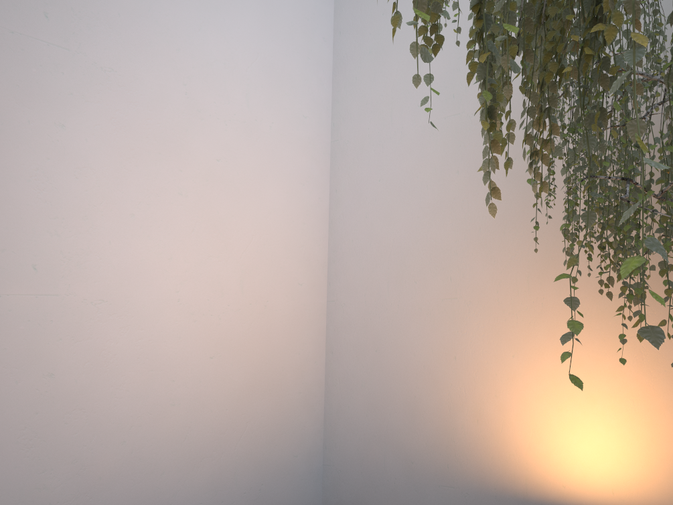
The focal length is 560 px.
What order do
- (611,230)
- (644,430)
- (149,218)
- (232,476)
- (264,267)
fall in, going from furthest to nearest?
(264,267) → (232,476) → (149,218) → (644,430) → (611,230)

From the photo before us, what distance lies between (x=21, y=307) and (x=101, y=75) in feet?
2.94

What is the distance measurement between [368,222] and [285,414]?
1.05m

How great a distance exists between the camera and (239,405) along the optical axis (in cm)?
277

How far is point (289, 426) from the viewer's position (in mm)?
2956

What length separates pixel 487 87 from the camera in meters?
0.91

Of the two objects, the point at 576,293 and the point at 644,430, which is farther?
the point at 576,293

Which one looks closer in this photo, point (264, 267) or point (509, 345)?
point (509, 345)

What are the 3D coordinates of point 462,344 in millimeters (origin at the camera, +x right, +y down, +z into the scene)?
(571, 422, 2533)

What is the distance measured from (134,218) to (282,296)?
772mm

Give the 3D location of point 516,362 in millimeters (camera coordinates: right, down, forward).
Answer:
(769, 473, 2325)

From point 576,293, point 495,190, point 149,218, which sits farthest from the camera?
point 149,218

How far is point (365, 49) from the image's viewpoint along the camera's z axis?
10.3 ft

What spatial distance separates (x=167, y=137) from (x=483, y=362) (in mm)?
1642

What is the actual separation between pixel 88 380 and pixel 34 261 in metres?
0.46

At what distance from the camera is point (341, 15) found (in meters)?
3.31

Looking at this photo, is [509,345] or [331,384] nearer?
[509,345]

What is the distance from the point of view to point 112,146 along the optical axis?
2479 millimetres

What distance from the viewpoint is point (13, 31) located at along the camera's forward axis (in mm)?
2293

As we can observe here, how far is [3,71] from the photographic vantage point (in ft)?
7.42

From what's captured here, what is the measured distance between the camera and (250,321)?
9.33ft

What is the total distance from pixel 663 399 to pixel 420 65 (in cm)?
197

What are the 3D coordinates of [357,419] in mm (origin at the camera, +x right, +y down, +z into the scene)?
(115, 864, 2946)
